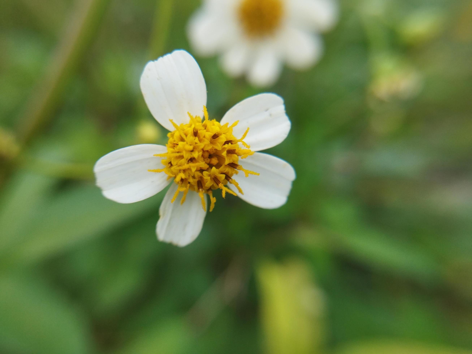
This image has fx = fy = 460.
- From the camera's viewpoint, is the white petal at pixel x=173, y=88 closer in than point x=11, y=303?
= Yes.
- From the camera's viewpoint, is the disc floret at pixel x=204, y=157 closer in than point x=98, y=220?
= Yes.
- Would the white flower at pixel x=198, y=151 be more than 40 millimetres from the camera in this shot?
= Yes.
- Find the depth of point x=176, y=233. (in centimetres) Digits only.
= 5.6
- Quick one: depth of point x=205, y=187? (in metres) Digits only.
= 0.057
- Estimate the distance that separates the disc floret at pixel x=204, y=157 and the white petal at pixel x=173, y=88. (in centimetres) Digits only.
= 1.0
